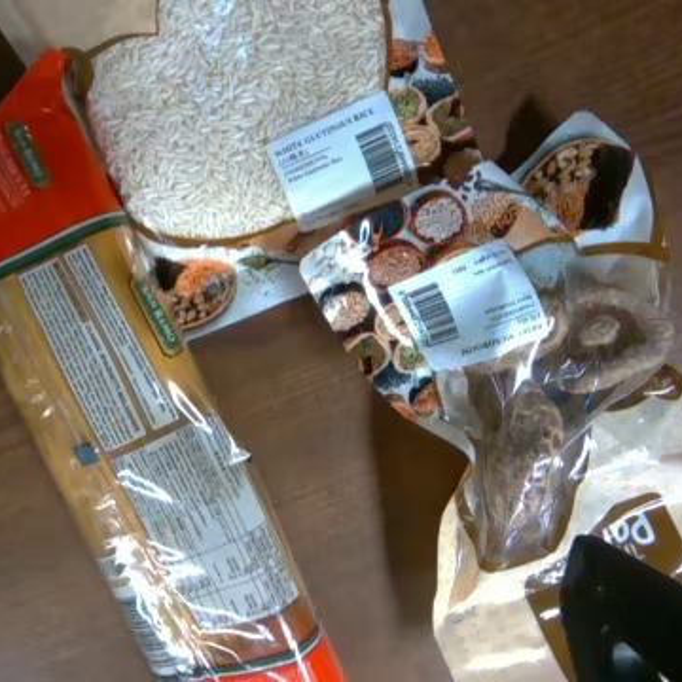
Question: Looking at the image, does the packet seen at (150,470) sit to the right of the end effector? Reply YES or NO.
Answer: NO

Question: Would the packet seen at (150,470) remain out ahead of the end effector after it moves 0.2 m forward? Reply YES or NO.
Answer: NO

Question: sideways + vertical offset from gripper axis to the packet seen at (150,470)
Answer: left by 0.043 m and down by 0.073 m

